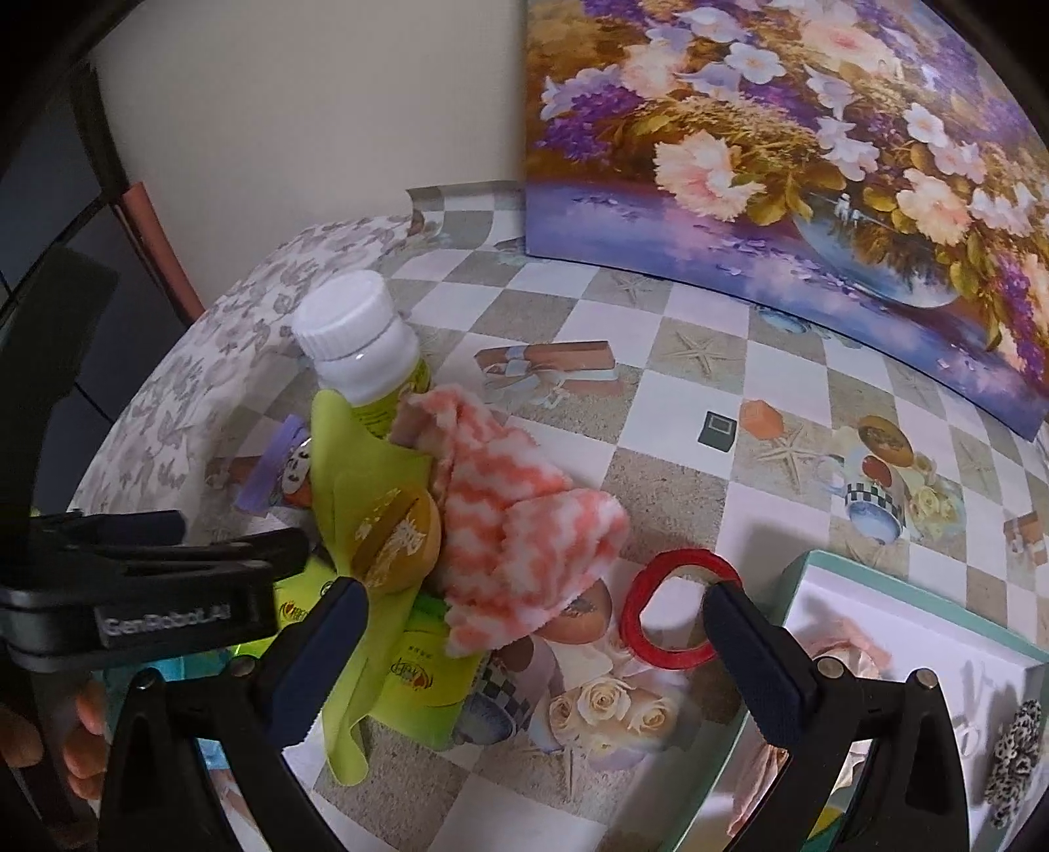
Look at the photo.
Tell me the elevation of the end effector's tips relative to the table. 5.8 centimetres
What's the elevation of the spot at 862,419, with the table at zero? 0.0 centimetres
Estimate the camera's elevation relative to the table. 18.6 centimetres
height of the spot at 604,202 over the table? 5.8 centimetres
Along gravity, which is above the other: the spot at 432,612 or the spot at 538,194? the spot at 538,194
